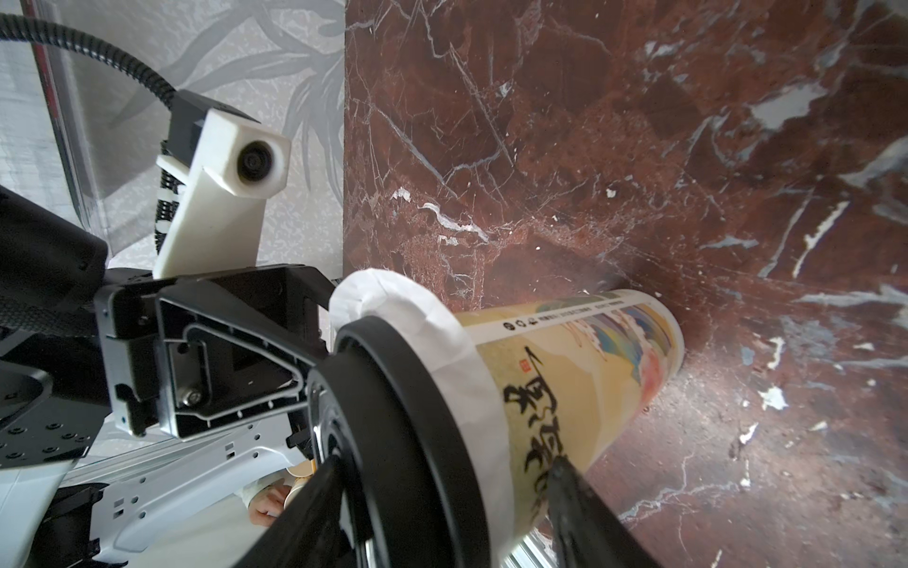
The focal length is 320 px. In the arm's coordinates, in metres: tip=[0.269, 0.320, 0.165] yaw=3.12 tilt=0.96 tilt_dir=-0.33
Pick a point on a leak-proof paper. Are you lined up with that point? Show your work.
Leak-proof paper: at (393, 306)
Spot straight below the gripper: (665, 343)
Gap right in the image ≈ -0.018 m
Gap up in the image ≈ 0.044 m
Image right, in the arm's axes = (cos(yaw), sin(yaw)) = (cos(3.12), sin(3.12)) = (-1.000, 0.022)
Image up, in the arm's axes = (-sin(yaw), cos(yaw)) = (-0.022, -1.000)
Move = gap right · image right + gap up · image up = -0.018 · (-1.000, 0.022) + 0.044 · (-0.022, -1.000) = (0.017, -0.044) m
New position = tip + move = (0.269, 0.320) + (0.017, -0.044) = (0.286, 0.276) m
Length of the move = √(0.017² + (-0.044)²) = 0.047 m
Lined up (within 0.02 m)? 0.047 ≥ 0.02, so no
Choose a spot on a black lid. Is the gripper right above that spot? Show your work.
Black lid: at (408, 418)
Spot straight below the gripper: (665, 343)
Gap right in the image ≈ 0.003 m
Gap up in the image ≈ 0.023 m, after correcting for the viewing angle (in raw pixels, the point is below the landing spot)
Image right, in the arm's axes = (cos(yaw), sin(yaw)) = (cos(3.12), sin(3.12)) = (-1.000, 0.022)
Image up, in the arm's axes = (-sin(yaw), cos(yaw)) = (-0.022, -1.000)
Move = gap right · image right + gap up · image up = 0.003 · (-1.000, 0.022) + 0.023 · (-0.022, -1.000) = (-0.004, -0.023) m
New position = tip + move = (0.269, 0.320) + (-0.004, -0.023) = (0.265, 0.297) m
Length of the move = √((-0.004)² + (-0.023)²) = 0.023 m
Lined up (within 0.02 m)? 0.023 ≥ 0.02, so no
